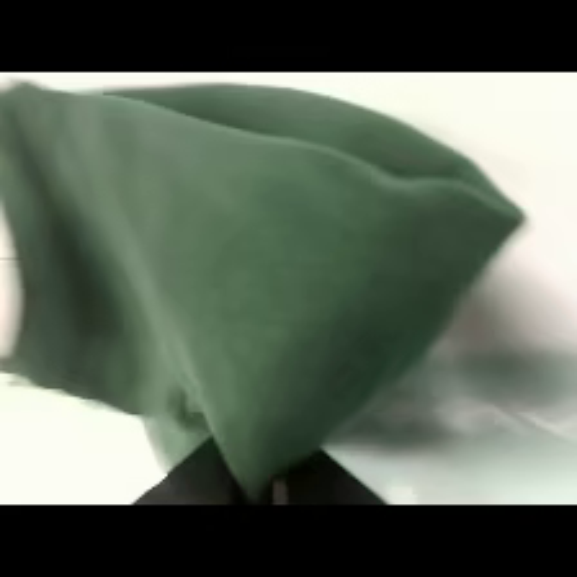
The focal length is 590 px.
Query: I need to know which of pixel [524, 297] and pixel [472, 472] is farther from the camera.
(a) pixel [472, 472]
(b) pixel [524, 297]
Result: (a)
Query: What depth does the camera see pixel [320, 464] at?
(a) 6 in
(b) 9 in
Result: (a)
Query: Which of pixel [529, 426] and pixel [560, 225] is at the greater distance from the camera?
(a) pixel [560, 225]
(b) pixel [529, 426]
Result: (b)
Query: Work out how far pixel [516, 377] is from the camera's viewpoint.
(a) 7 in
(b) 19 in
(c) 11 in
Result: (a)
